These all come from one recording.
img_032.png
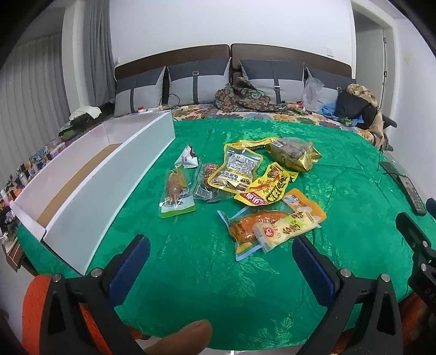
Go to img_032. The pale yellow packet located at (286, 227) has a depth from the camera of 0.212 metres.
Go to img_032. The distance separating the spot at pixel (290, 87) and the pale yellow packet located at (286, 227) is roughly 1.403 metres.
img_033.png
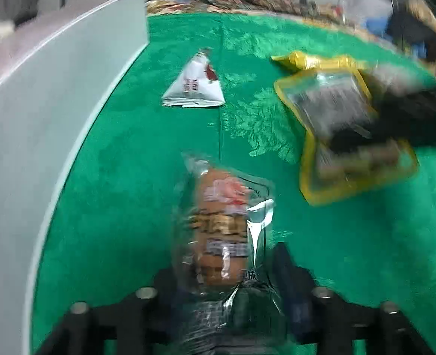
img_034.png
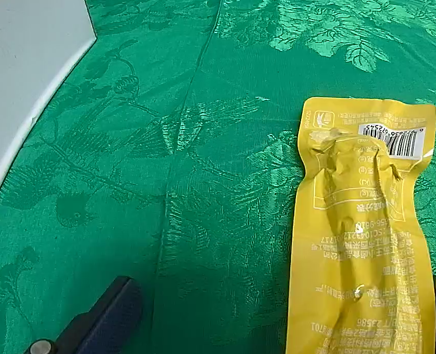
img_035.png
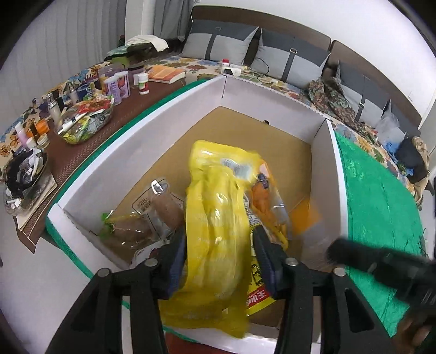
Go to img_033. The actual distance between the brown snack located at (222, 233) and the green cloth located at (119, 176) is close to 0.104 metres.
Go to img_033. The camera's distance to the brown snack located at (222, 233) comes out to 0.096 metres.
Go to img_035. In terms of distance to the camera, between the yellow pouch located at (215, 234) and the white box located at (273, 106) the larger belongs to the white box.
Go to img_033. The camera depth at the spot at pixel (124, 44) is 0.237 metres.
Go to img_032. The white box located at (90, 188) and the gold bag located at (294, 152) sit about 0.400 metres from each other.
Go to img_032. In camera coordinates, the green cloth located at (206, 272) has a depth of 0.199 metres.
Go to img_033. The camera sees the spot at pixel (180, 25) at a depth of 0.375 metres.
